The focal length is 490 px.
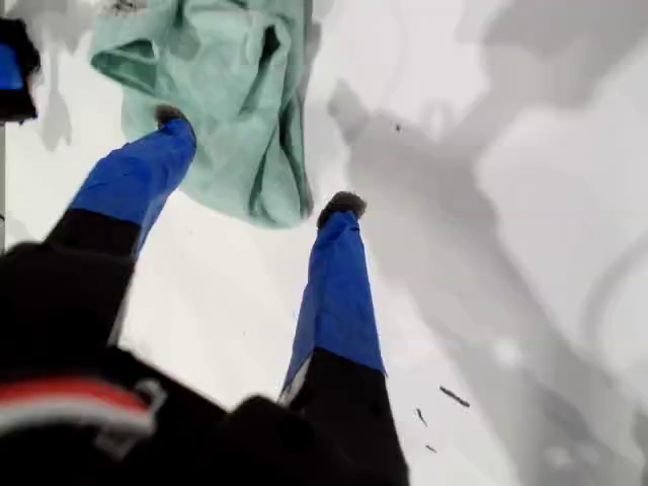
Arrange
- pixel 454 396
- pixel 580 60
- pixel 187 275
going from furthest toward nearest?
pixel 187 275 → pixel 454 396 → pixel 580 60

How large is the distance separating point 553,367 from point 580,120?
0.104m

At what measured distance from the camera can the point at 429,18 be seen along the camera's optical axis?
205 millimetres

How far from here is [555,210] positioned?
0.199m

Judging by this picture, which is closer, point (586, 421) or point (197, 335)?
point (586, 421)

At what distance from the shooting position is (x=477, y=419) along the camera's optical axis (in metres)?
0.245

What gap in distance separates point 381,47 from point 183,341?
0.914 feet

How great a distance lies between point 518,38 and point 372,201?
0.319ft

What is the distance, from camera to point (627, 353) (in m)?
0.198

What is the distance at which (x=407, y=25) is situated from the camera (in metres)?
0.211

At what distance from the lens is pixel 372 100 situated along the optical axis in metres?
0.233

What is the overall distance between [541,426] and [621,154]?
124 millimetres

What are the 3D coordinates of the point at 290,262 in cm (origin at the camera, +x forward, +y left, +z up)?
(30.6, 1.9, -1.2)

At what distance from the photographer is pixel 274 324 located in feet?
1.070

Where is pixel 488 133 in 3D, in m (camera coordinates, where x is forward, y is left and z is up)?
(0.205, -0.069, 0.045)

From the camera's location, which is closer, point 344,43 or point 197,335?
point 344,43

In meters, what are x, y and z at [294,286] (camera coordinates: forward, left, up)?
(0.309, 0.017, -0.027)

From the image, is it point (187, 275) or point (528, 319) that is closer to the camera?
point (528, 319)

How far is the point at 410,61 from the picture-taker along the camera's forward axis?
21.5 centimetres

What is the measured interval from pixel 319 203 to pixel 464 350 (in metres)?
0.107

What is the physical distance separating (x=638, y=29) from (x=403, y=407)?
0.202 m

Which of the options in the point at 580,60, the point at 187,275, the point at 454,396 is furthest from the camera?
the point at 187,275

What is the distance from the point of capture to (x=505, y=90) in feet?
0.643
